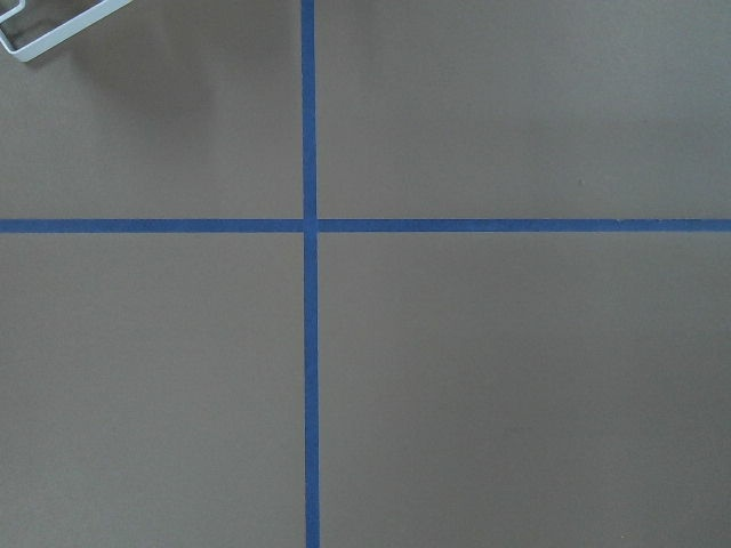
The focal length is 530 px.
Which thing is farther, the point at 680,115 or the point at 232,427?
the point at 680,115

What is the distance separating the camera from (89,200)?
0.377 meters

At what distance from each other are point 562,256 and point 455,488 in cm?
18.9

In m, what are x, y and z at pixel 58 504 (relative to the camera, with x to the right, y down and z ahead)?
(-0.216, 0.160, 0.371)

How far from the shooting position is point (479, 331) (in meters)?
0.392

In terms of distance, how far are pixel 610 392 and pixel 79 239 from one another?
1.322ft

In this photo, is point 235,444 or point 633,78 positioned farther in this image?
point 633,78

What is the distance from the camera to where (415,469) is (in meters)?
0.387

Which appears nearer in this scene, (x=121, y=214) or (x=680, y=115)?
(x=121, y=214)

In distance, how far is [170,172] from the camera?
38.1 centimetres

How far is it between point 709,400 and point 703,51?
268 mm

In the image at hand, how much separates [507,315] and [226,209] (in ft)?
0.721

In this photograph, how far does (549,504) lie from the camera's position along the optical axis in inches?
15.46

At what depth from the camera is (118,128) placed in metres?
0.380

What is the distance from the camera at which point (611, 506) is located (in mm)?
395

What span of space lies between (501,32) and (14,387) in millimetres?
437

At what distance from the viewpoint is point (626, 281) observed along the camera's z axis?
0.400m

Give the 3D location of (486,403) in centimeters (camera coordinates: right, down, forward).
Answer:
(8.8, 9.3, 39.2)

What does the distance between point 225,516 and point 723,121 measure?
47.7 cm

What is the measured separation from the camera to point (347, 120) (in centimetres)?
39.0

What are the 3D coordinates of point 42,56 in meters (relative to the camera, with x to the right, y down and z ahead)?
(-0.231, -0.158, 0.377)
